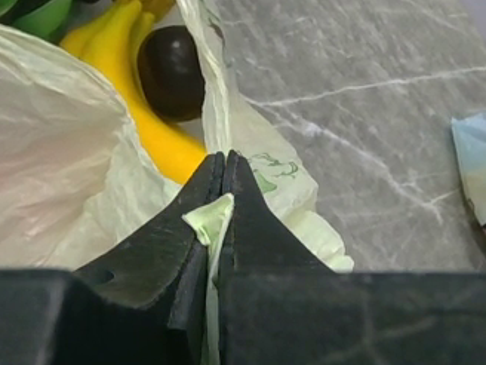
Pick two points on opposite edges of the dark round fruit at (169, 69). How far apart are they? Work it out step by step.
True size ≈ 6.2 cm
Opposite edges: (160, 28), (181, 120)
Size in pixels = √((181 - 160)² + (120 - 28)²) = 94 px
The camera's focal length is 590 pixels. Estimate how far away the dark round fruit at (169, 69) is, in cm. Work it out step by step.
Depth = focal length × true size / size in pixels = 590 × 6.2 / 94 = 38.9 cm
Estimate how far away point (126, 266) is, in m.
0.08
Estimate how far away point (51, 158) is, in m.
0.22
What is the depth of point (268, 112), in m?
0.49
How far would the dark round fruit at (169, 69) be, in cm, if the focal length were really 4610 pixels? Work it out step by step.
Depth = focal length × true size / size in pixels = 4610 × 6.2 / 94 = 304.1 cm
